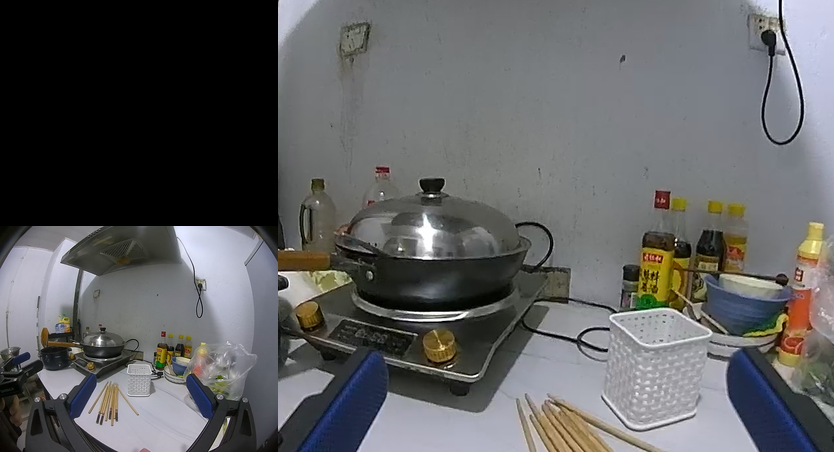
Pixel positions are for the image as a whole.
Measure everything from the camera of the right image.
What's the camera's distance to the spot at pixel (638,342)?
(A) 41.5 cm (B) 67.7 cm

A

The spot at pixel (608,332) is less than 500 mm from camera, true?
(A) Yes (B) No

B

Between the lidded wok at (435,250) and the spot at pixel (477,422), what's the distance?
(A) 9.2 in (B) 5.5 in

A

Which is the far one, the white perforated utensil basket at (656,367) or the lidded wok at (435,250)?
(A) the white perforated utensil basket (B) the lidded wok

B

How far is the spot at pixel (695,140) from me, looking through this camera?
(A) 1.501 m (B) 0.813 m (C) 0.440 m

B

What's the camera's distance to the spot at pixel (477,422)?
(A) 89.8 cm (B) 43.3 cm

B

